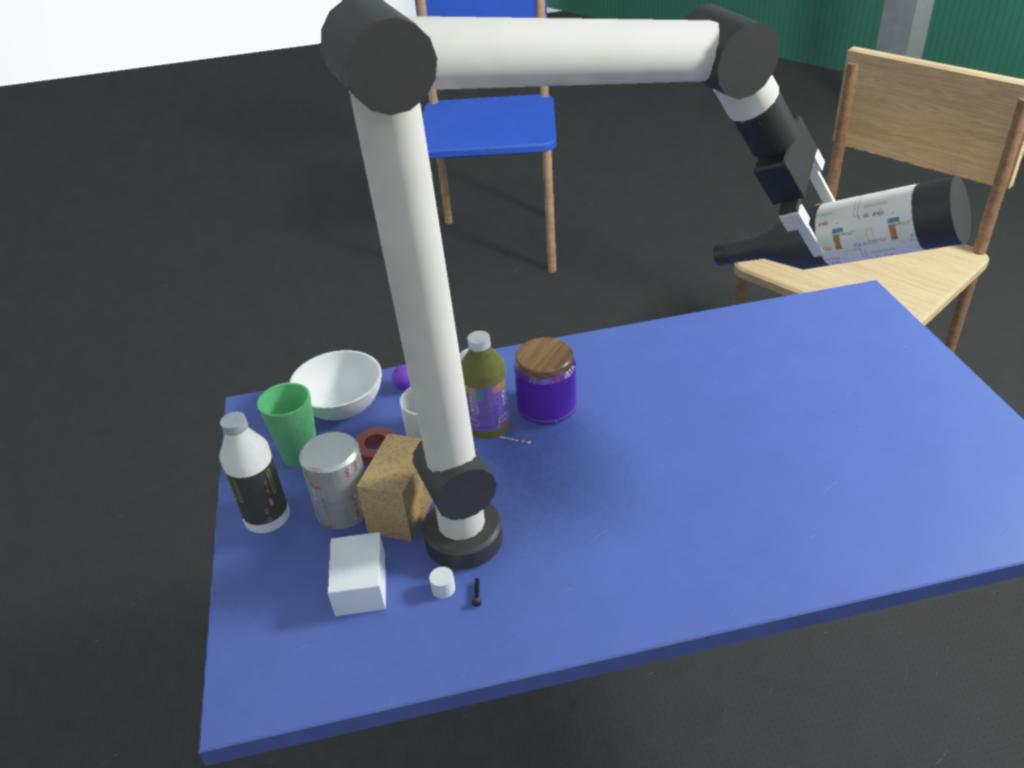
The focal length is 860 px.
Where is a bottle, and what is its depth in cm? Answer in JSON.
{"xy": [485, 388], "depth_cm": 117.9}
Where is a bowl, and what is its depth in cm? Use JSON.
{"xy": [340, 383], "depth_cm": 134.5}
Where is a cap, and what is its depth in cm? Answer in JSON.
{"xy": [442, 582], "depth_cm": 101.3}
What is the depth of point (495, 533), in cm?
105.4
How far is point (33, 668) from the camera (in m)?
1.828
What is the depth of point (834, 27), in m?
4.108
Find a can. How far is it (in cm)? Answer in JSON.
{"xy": [334, 478], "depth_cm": 106.0}
